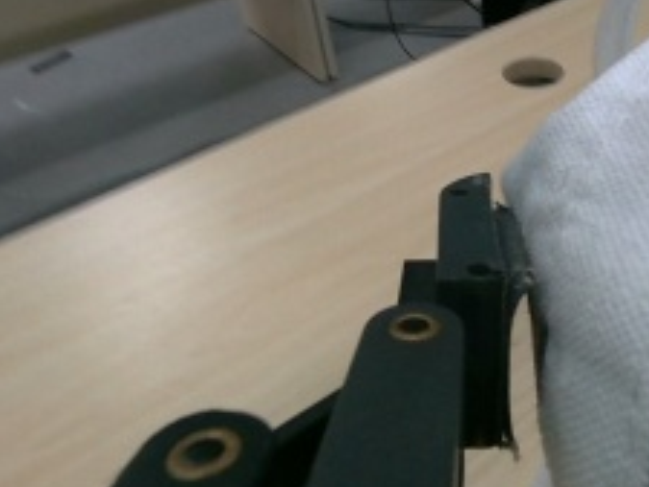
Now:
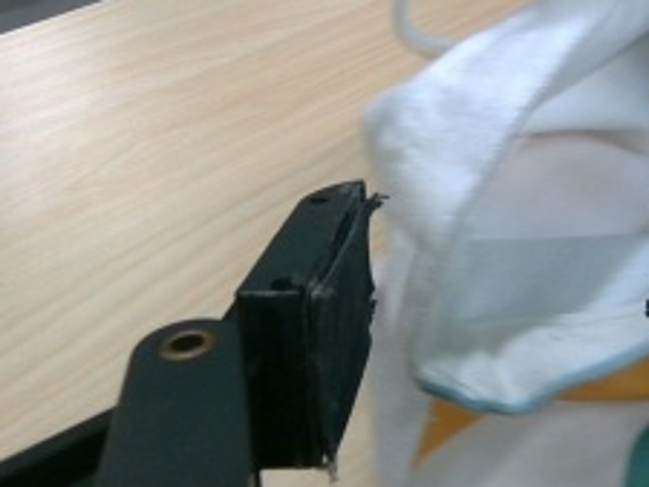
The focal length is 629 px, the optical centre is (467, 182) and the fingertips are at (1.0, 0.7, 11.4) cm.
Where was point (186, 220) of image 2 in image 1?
[312, 388]
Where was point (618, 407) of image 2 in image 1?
out of view
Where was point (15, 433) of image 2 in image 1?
out of view
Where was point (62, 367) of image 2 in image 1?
out of view
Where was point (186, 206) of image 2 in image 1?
[310, 371]
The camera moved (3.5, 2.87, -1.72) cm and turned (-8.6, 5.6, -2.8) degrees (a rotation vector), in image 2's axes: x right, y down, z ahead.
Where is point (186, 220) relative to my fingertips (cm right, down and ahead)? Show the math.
Same point in image 1: (312, 388)
Lens distortion: small
With the camera's turn undone = (312, 388) rotated by (8.6, -5.6, 2.8) degrees = (244, 283)
Shift in y = 283 - 220 = 63 px
Pixels from centre = 283 - 182 = 101 px
Depth = (focal length × move down - pixels from centre × move ahead) / shift = (629 × 2.87 - 101 × (-1.72)) / 63 = (1805.23 - (-173.72)) / 63 = 1978.95 / 63 = 31.4 cm
Right of the camera ≈ -14.2 cm
Down from the camera ≈ 1.9 cm
From the fingertips = (right, down, depth) - fingertips = (-14.2, 1.9, 31.4) - (1.0, 0.7, 11.4) = (-15.2, 1.2, 20.0) cm
Is that point where the fingertips would close? no
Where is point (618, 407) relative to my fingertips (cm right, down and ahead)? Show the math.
Same point in image 1: out of view, so can't triangulate
Estimated depth ≈ 24.4 cm
Right of the camera = (x - centre x) × depth / focal length = (618 - 467) × 24.4 / 629 = 5.9 cm
Down from the camera = (y - centre y) × depth / focal length = (407 - 182) × 24.4 / 629 = 8.7 cm
From the fingertips = (right, down, depth) - fingertips = (5.9, 8.7, 24.4) - (1.0, 0.7, 11.4) = (4.9, 8.0, 13.0) cm
Is that point where the fingertips would close? no
